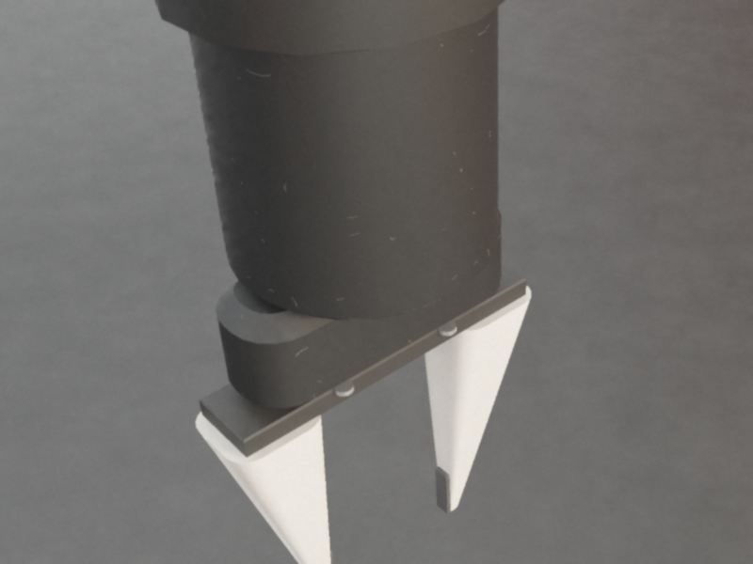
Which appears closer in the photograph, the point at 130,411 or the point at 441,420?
the point at 441,420

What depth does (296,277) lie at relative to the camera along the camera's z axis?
0.259m

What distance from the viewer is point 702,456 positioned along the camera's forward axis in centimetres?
93.7

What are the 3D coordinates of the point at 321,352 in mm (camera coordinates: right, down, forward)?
(-13, 17, 277)

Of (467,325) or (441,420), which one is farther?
(441,420)

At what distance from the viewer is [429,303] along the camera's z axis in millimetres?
264

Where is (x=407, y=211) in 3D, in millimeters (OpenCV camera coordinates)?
(6, -15, 248)

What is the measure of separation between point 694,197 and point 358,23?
115.9 centimetres

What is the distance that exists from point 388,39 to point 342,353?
0.091 metres

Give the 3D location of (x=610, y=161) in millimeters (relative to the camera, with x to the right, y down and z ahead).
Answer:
(275, -142, 1397)

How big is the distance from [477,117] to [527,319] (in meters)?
0.869

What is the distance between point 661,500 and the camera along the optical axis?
2.929 ft

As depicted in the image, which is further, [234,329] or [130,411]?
[130,411]

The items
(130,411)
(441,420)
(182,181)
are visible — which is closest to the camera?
(441,420)

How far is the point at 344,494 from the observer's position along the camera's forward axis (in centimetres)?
89.9

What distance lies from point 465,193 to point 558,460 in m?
0.707

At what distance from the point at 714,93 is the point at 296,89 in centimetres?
143.7

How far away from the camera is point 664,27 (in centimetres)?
179.5

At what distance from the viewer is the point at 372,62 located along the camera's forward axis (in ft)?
0.740

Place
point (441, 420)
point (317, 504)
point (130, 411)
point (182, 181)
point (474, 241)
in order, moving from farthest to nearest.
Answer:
point (182, 181), point (130, 411), point (441, 420), point (317, 504), point (474, 241)

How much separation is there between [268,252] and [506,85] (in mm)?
1380

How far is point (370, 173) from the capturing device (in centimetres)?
24.0

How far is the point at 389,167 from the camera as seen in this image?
240 mm
